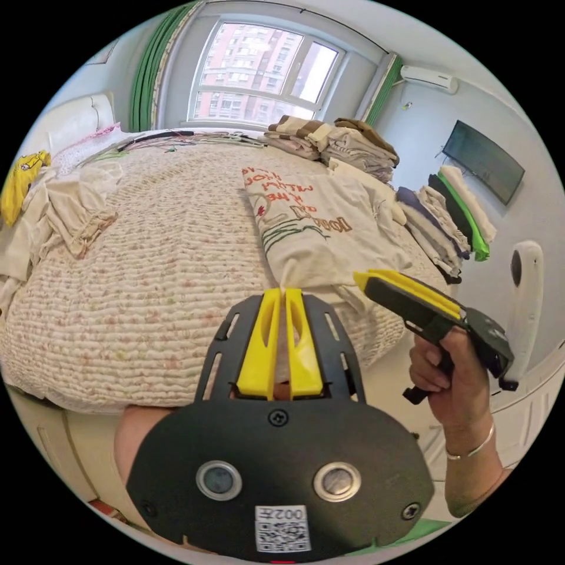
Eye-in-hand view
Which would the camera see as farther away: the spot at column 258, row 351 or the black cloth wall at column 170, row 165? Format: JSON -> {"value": null}
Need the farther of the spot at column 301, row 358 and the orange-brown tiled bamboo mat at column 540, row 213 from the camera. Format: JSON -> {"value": null}
how far is the spot at column 361, row 155 from the spot at column 205, row 205 in real life
[inches] No need to be exact. Format: JSON -> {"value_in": 33}
